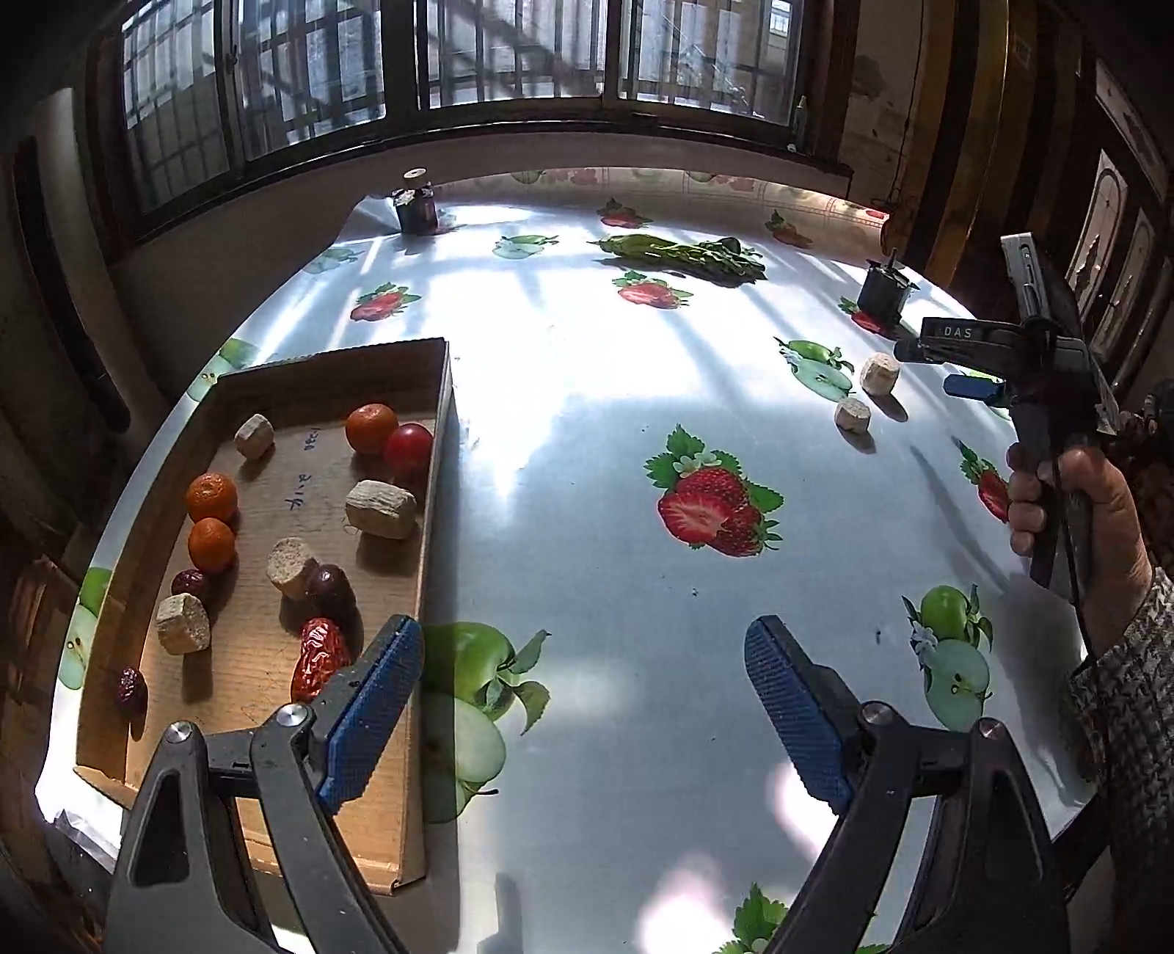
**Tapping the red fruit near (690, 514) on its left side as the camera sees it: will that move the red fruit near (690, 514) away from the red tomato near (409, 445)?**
yes

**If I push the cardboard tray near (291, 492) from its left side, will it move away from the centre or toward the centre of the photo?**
toward the centre

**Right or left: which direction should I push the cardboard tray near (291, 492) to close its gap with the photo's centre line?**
right

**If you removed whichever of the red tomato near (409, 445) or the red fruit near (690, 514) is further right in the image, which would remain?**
the red tomato

